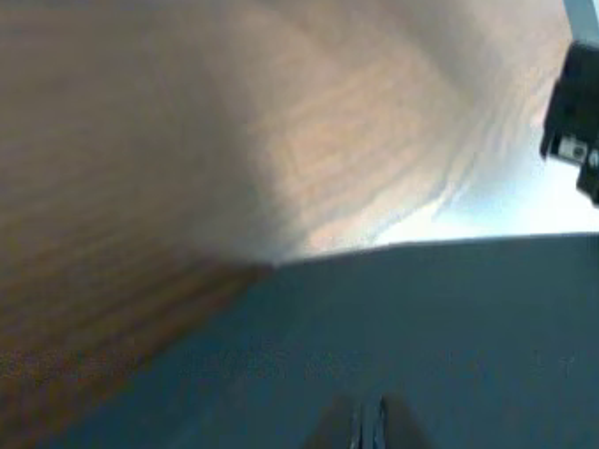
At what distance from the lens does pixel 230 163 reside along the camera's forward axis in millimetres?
327

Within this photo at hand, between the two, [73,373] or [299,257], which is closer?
[73,373]

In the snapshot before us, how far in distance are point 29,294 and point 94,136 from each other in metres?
0.075

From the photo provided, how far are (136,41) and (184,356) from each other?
15.6cm

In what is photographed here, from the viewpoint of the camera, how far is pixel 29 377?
0.240m

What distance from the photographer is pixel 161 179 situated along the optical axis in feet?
0.965

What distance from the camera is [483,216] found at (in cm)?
53.6

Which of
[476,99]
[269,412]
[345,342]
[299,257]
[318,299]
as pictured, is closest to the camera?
[269,412]

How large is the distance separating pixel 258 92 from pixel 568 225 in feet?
1.703

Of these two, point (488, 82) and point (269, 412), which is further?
point (488, 82)

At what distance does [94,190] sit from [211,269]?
2.84 inches

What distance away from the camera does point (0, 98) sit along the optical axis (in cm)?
24.6

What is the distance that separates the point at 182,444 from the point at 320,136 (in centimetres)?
22.9

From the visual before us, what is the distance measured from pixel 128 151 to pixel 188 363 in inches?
4.09

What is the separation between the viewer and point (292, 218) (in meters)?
0.355

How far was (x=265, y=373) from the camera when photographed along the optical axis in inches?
9.10

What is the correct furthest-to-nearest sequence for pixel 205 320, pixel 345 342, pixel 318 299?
pixel 205 320
pixel 318 299
pixel 345 342

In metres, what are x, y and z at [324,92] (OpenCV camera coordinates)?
(0.018, -0.090, 0.393)

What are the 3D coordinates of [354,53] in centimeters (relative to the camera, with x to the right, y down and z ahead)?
(4.1, -12.6, 42.2)

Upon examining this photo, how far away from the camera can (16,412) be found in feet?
0.773

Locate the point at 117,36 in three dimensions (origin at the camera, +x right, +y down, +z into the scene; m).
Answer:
(-0.087, -0.091, 0.287)

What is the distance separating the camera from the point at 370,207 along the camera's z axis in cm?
41.2

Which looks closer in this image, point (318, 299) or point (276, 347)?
point (276, 347)
